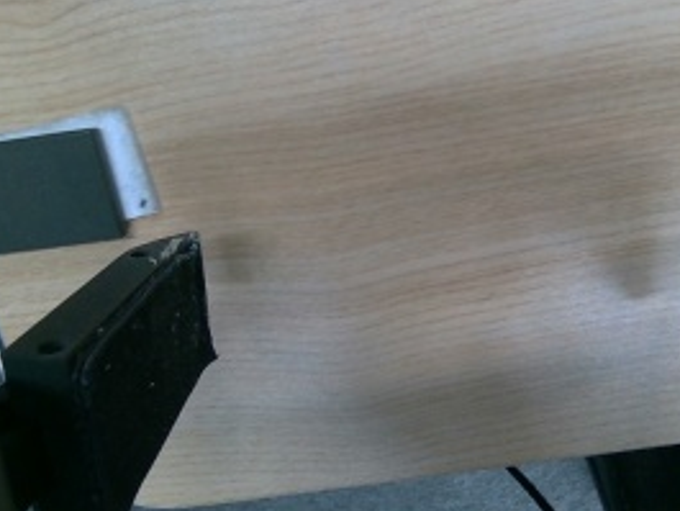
The real-world distance between the surface at (601,86) and the surface at (103,260) is approximately 98 millimeters.
From the lens, the surface at (578,47) is about 89 millimeters away.
Of the surface at (493,450) and the surface at (601,86), the shallower in depth is the surface at (601,86).
The camera is separated from the surface at (650,445) by 110 millimeters.
From the viewpoint of this photo, the surface at (563,437) is 113 millimeters away.
The z-distance from the camera to the surface at (334,412) is 118 millimeters.
The surface at (103,260) appears at a camera distance of 113 millimeters.
